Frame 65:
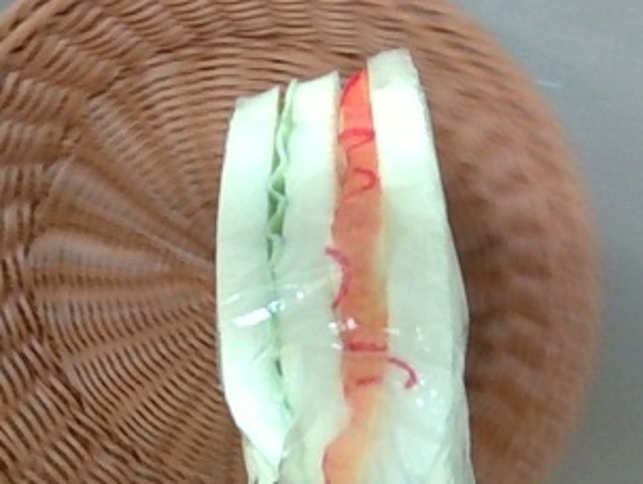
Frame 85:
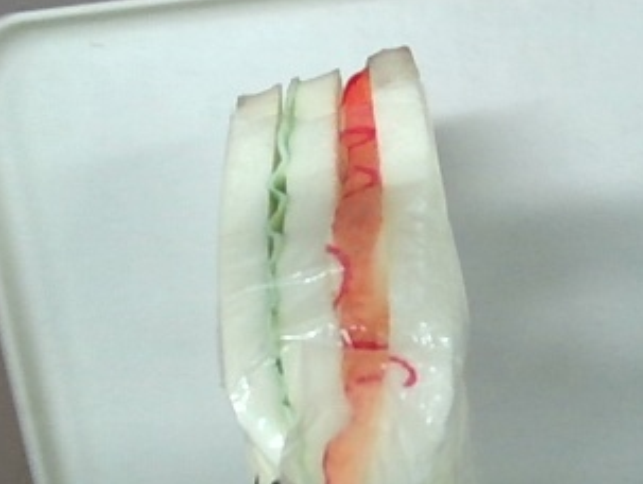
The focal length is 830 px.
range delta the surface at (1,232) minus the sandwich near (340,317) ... 173 millimetres.
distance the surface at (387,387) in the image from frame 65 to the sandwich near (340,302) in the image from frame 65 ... 20 millimetres.
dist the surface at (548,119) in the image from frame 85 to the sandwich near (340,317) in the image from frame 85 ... 170 millimetres.
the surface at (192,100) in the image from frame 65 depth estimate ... 377 millimetres.
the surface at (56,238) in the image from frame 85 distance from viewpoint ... 329 millimetres.
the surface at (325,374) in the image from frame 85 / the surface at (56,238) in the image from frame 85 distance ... 208 millimetres.
